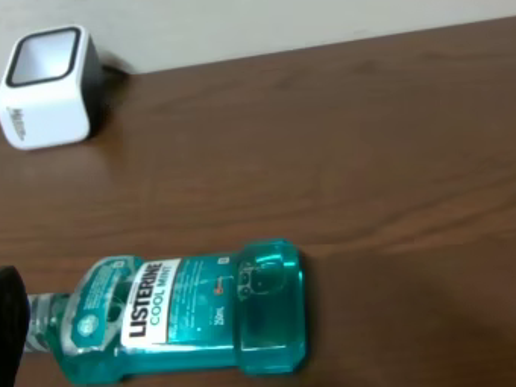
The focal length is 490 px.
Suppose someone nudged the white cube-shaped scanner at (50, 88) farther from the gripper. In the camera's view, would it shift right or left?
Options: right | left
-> left
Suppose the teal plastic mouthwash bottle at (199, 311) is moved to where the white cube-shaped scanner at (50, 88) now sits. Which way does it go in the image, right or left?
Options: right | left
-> left
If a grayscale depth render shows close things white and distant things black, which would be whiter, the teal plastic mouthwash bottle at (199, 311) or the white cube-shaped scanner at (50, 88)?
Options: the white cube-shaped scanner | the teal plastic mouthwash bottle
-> the teal plastic mouthwash bottle
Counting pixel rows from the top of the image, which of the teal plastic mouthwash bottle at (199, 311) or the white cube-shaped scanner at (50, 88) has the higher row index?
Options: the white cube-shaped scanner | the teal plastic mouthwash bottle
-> the teal plastic mouthwash bottle
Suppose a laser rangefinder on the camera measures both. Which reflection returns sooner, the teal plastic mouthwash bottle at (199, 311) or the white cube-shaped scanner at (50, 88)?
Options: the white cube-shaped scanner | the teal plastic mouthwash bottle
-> the teal plastic mouthwash bottle
